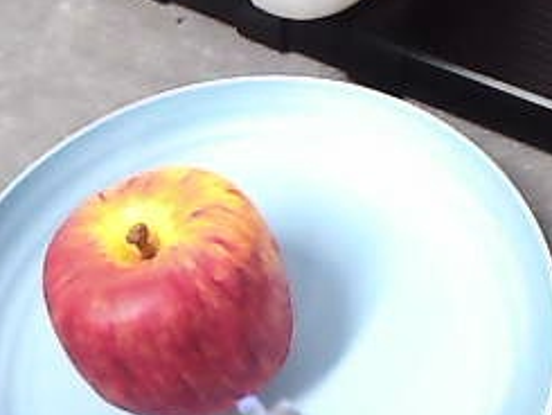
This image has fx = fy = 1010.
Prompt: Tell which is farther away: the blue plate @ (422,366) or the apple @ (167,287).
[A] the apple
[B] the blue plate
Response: B

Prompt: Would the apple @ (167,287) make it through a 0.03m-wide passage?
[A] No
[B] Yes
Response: A

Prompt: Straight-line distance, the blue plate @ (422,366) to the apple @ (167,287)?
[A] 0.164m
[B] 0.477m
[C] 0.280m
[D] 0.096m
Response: D

